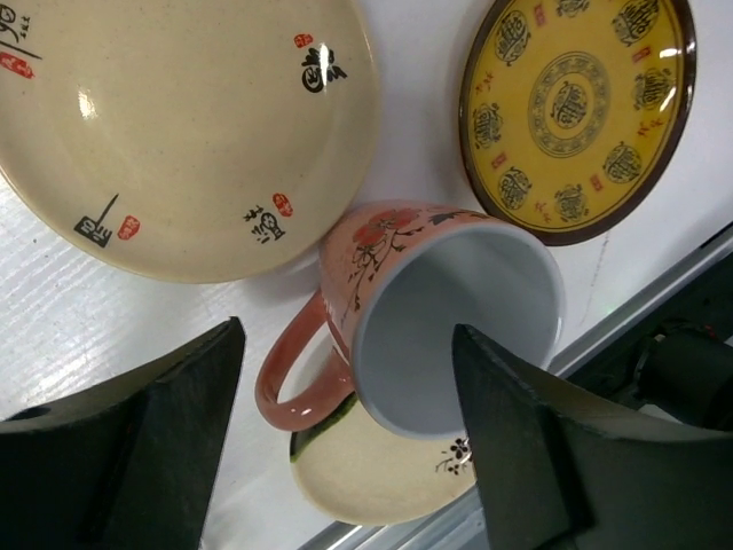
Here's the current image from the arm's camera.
Is the left half of the image free of the pink mug?
=> yes
If I slice the image with a vertical cut through the gripper, which piece, right or left, would not contain the pink mug?
=> left
